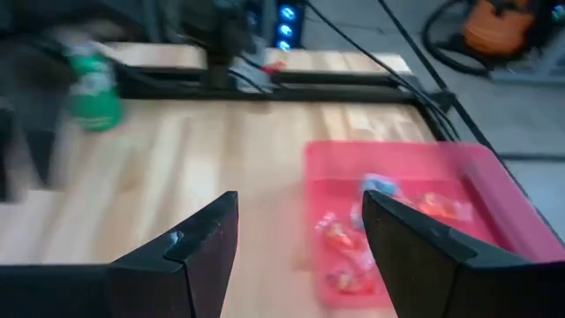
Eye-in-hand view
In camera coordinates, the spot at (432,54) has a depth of 2504 mm.
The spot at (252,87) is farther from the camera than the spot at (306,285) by 191 mm.
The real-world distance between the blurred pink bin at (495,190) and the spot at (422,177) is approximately 88 mm.
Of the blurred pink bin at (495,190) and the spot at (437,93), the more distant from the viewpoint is the spot at (437,93).
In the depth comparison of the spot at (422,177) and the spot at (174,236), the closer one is the spot at (174,236).
